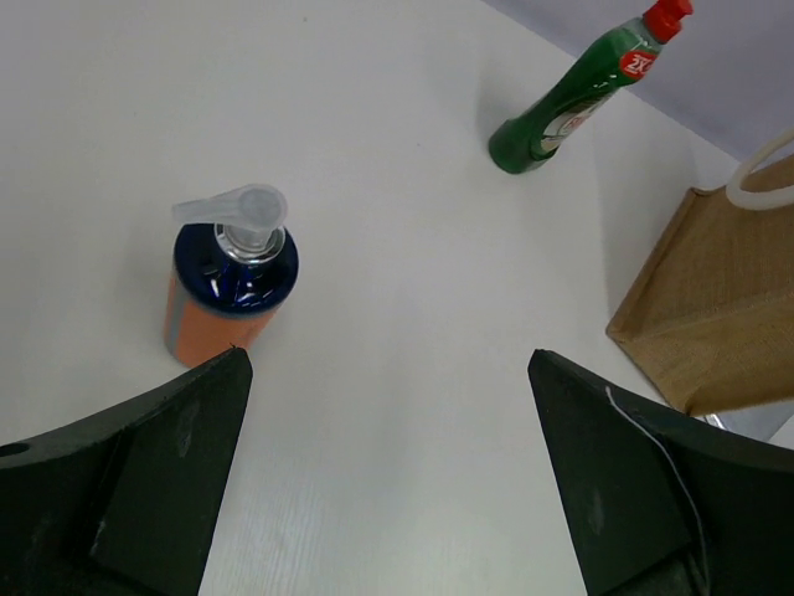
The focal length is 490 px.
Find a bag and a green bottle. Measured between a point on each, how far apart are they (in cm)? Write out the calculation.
Bag: at (704, 319), depth ≈ 43.7 cm
Green bottle: at (618, 58), depth ≈ 39.8 cm
Difference across the image ≈ 23.8 cm
Depth difference = 43.7 - 39.8 = 3.9 cm
Distance = √(difference across the image² + depth difference²) = √(23.8² + 3.9²) = 24.1 cm
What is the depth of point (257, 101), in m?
0.407
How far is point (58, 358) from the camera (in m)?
0.284
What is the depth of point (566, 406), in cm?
12.3
